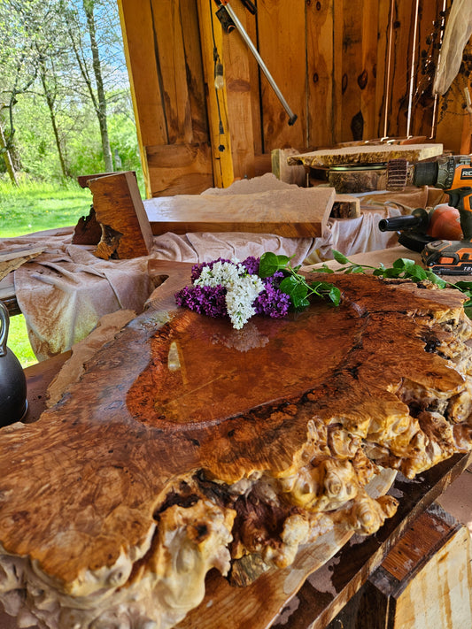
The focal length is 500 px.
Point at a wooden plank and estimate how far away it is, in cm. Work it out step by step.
Location: (246, 212)
Edge pixels: (147, 214), (331, 207)
Apparent span = √((331 − 147)² + (214 − 207)²) = 184 px
Real span ≈ 67.5 cm
Depth = focal length × real span ÷ apparent span = 500 × 67.5 ÷ 184 = 183.4 cm
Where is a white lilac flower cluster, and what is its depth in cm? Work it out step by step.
Location: (234, 288)
Edge pixels: (214, 263), (253, 314)
Apparent span = √((253 − 214)² + (314 − 263)²) = 64 px
Real span ≈ 12.7 cm
Depth = focal length × real span ÷ apparent span = 500 × 12.7 ÷ 64 = 99.2 cm
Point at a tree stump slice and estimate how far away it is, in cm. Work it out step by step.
Location: (365, 154)
Edge pixels: (287, 159), (441, 149)
Apparent span = √((441 − 287)² + (159 − 149)²) = 154 px
Real span ≈ 60.9 cm
Depth = focal length × real span ÷ apparent span = 500 × 60.9 ÷ 154 = 197.7 cm
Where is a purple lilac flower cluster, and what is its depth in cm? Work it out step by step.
Location: (218, 293)
Edge pixels: (178, 292), (289, 295)
Apparent span = √((289 − 178)² + (295 − 292)²) = 111 px
Real span ≈ 22.6 cm
Depth = focal length × real span ÷ apparent span = 500 × 22.6 ÷ 111 = 101.8 cm
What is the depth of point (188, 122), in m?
2.90
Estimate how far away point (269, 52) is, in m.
2.88
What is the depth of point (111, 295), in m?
1.43
